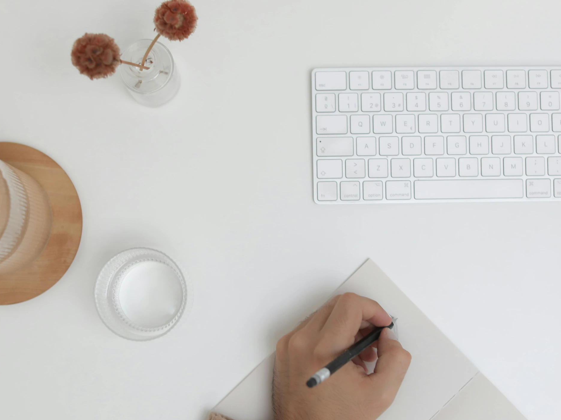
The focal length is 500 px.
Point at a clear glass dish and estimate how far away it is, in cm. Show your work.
Position in the image: (141, 294)
Endpoints: (94, 301), (187, 286)
Apparent span = √((187 − 94)² + (301 − 286)²) = 94 px
Real span ≈ 7.9 cm
Distance from the camera = focal length × real span ÷ apparent span = 500 × 7.9 ÷ 94 = 42.0 cm
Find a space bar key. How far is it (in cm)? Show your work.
Position in the image: (467, 188)
Endpoints: (413, 189), (521, 188)
Apparent span = √((521 − 413)² + (189 − 188)²) = 108 px
Real span ≈ 9.2 cm
Distance from the camera = focal length × real span ÷ apparent span = 500 × 9.2 ÷ 108 = 42.6 cm
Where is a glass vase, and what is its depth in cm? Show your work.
Position in the image: (151, 77)
Endpoints: (136, 41), (163, 103)
Apparent span = √((163 − 136)² + (103 − 41)²) = 68 px
Real span ≈ 5.5 cm
Distance from the camera = focal length × real span ÷ apparent span = 500 × 5.5 ÷ 68 = 40.4 cm
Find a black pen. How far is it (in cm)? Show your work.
Position in the image: (345, 356)
Endpoints: (307, 385), (395, 319)
Apparent span = √((395 − 307)² + (385 − 319)²) = 110 px
Real span ≈ 8.2 cm
Distance from the camera = focal length × real span ÷ apparent span = 500 × 8.2 ÷ 110 = 37.3 cm
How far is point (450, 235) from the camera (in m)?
0.429
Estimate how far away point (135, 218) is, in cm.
42.3
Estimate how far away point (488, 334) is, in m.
0.430
